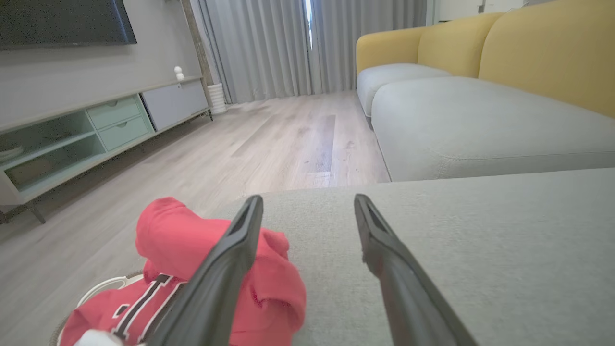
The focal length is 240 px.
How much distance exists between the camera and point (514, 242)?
0.788ft

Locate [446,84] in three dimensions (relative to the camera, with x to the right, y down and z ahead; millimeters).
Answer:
(665, -476, 1107)

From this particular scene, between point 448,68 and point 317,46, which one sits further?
point 317,46

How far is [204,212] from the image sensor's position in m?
1.08

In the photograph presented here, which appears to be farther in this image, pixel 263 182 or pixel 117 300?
pixel 263 182

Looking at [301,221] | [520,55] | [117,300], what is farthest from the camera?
[520,55]

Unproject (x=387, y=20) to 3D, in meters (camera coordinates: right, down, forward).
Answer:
(1.016, -2.100, 2.949)

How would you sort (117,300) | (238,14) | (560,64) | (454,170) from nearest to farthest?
(117,300), (454,170), (560,64), (238,14)

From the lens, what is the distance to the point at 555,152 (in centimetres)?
49.4

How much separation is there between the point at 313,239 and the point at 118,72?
100.05 inches

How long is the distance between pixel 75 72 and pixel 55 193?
0.88 m

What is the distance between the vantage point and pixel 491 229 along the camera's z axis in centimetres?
26.2

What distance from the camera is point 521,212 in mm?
279

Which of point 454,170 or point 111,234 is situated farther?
point 111,234

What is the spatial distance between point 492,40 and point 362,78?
110.8 centimetres

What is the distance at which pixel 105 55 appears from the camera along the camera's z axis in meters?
1.84

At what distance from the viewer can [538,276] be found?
0.667 ft

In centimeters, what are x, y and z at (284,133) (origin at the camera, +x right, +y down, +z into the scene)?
(-19.1, -41.9, 196.1)

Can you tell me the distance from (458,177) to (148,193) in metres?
1.49

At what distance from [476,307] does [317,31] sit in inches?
141.82

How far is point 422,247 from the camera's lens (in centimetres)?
25.4

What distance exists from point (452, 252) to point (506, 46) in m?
1.39

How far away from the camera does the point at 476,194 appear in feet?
1.08
